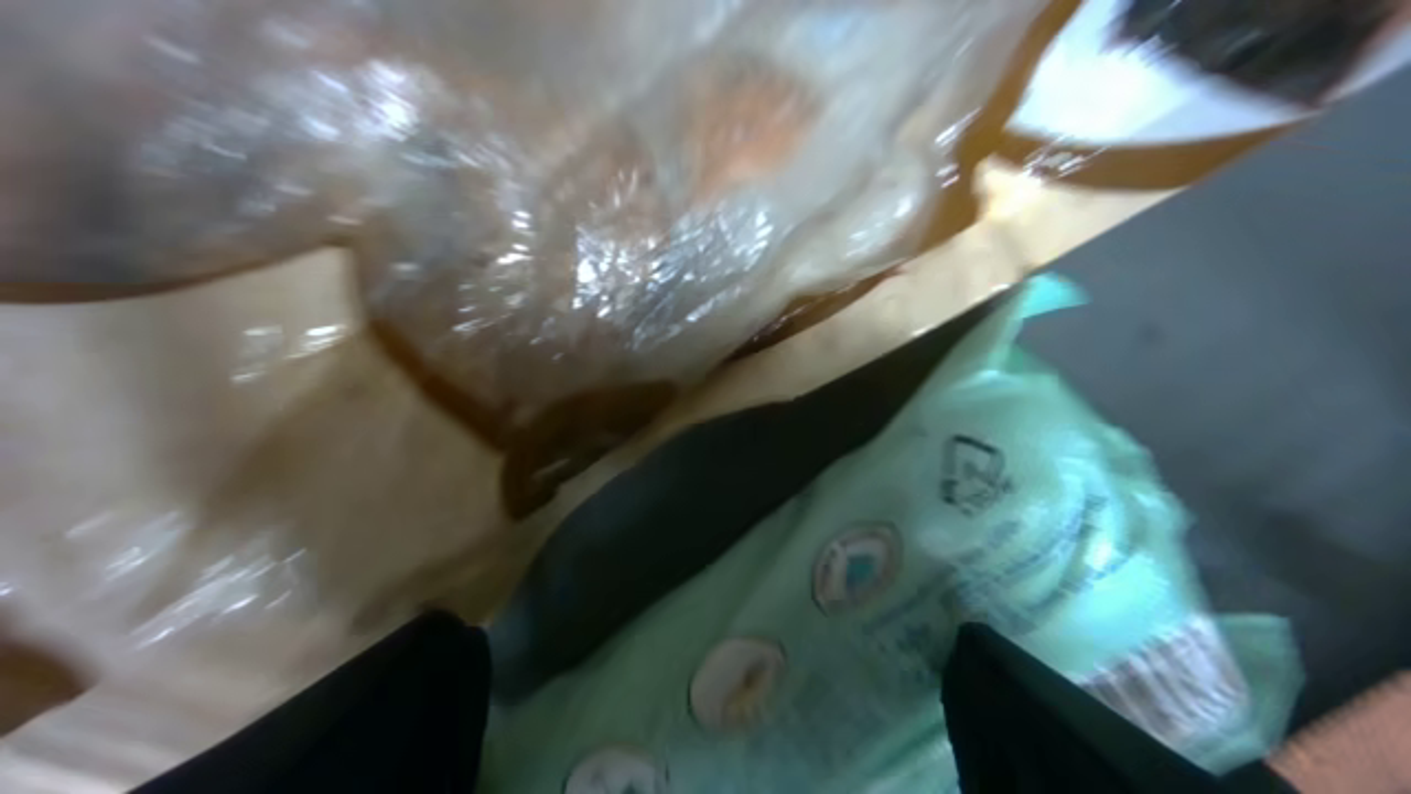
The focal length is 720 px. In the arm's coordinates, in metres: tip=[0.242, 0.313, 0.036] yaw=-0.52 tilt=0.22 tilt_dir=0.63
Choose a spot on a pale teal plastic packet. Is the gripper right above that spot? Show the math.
Pale teal plastic packet: at (997, 519)
Spot straight below the gripper: (700, 652)
Gap right in the picture: about 0.035 m
Gap up in the picture: about 0.021 m
Picture right, in the arm's axes = (cos(yaw), sin(yaw)) = (cos(-0.52), sin(-0.52)) = (0.868, -0.497)
Picture up, in the arm's axes = (-sin(yaw), cos(yaw)) = (0.497, 0.868)
Move = gap right * picture right + gap up * picture up = 0.035 * (0.868, -0.497) + 0.021 * (0.497, 0.868) = (0.041, 0.001) m
Goal = tip + move = (0.242, 0.313) + (0.041, 0.001) = (0.283, 0.314) m
Distance to move = sqrt(0.041^2 + 0.001^2) = 0.041 m
Lined up (within 0.02 m)? 0.041 >= 0.02, so no
